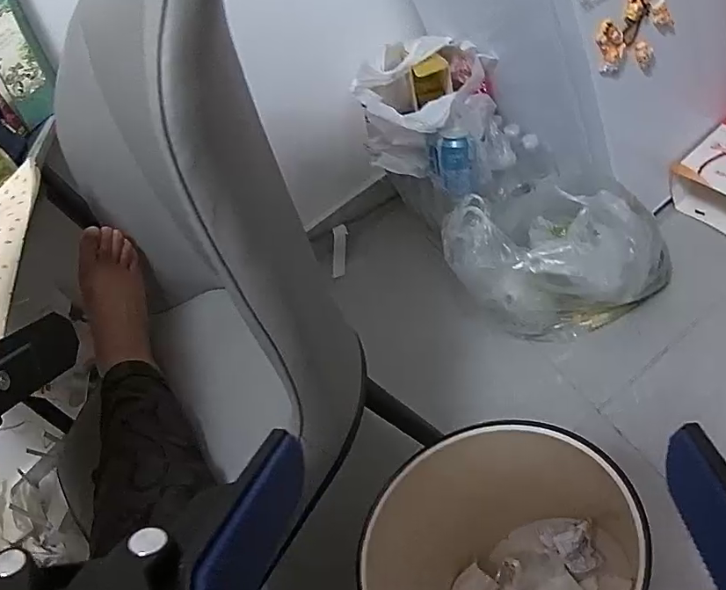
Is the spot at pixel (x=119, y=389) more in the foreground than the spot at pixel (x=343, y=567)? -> Yep.
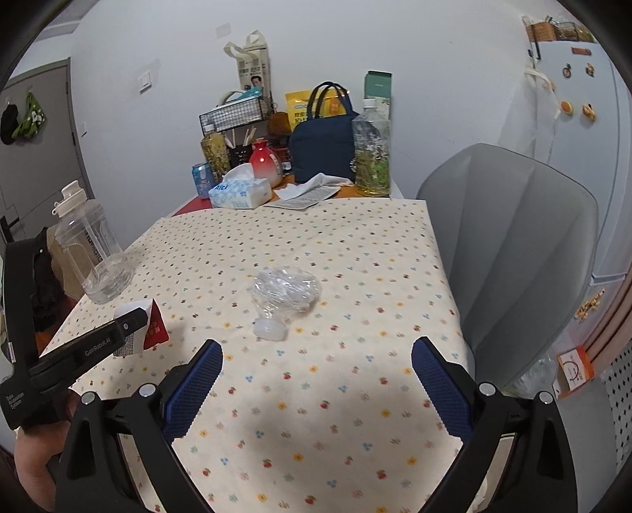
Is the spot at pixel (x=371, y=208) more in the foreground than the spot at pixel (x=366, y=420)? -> Nope.
